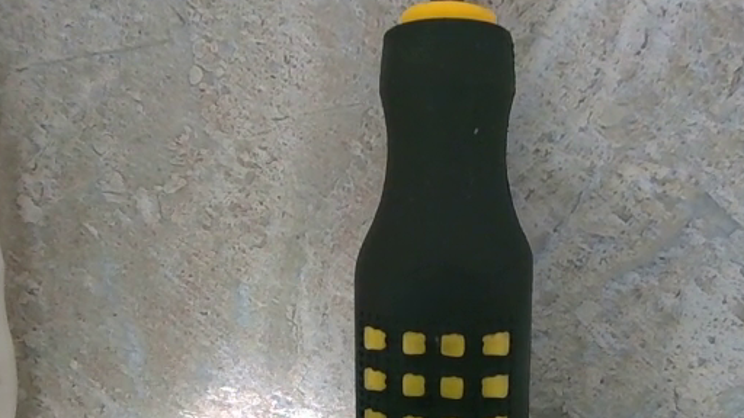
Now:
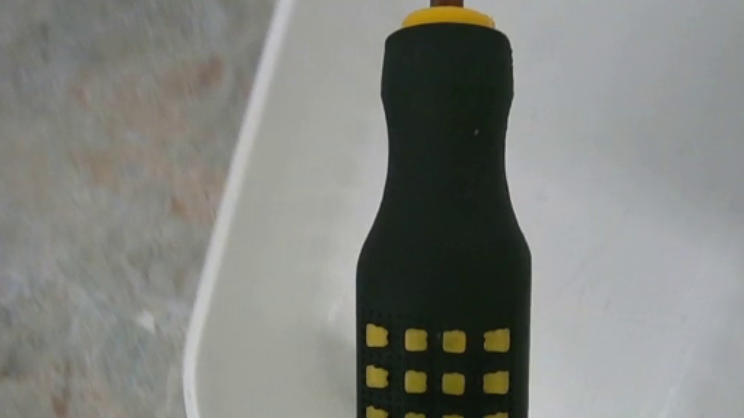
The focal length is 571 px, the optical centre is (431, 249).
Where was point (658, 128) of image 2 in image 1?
out of view
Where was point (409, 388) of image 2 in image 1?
moved
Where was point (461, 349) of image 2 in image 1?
moved
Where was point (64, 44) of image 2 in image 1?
out of view
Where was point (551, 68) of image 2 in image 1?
out of view
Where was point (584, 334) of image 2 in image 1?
out of view
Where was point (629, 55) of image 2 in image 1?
out of view
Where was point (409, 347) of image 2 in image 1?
moved
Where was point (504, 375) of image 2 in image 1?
on the gripper
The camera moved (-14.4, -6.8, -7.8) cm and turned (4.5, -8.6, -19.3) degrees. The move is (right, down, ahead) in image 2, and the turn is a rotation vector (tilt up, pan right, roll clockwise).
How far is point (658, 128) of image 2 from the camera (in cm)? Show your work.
Match in image 1: out of view, so can't triangulate
Estimated depth ~ 19.1 cm
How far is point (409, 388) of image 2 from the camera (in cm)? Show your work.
Match in image 1: it moved, so can't triangulate
Estimated depth ~ 7.1 cm
